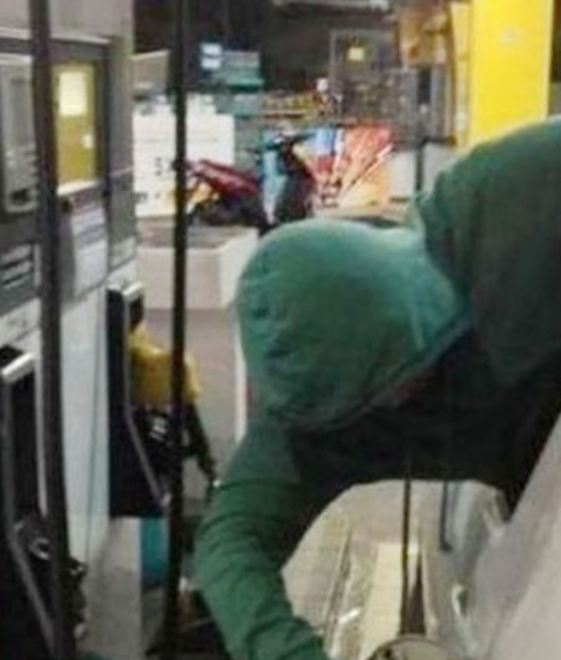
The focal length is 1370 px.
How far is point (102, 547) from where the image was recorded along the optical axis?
253cm

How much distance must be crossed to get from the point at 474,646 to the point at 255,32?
8.31 m

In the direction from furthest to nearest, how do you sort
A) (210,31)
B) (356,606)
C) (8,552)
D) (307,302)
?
(210,31)
(356,606)
(8,552)
(307,302)

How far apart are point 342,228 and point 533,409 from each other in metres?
0.36

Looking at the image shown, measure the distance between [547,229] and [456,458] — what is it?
1.06ft

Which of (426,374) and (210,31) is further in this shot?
(210,31)

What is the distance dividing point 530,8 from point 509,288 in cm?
695

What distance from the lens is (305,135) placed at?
7234 millimetres

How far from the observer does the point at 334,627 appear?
11.9 feet

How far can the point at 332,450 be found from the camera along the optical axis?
178 cm

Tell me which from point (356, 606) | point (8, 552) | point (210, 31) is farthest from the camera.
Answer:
point (210, 31)

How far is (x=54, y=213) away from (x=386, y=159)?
6.49m

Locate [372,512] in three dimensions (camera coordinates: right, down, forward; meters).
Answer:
(0.32, 0.64, 4.73)

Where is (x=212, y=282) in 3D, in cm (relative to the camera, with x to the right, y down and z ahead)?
(-18, -13, 363)

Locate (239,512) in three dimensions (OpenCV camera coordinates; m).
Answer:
(-0.05, 0.23, 1.70)

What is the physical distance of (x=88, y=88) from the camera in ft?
7.66

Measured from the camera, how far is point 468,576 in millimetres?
1815

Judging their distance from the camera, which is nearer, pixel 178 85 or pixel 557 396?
pixel 557 396

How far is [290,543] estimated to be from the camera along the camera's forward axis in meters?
1.73

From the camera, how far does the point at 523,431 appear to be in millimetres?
1744

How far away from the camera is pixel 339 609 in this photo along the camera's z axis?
3764 mm

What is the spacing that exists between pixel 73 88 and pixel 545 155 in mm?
821

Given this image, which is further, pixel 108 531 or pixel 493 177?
pixel 108 531
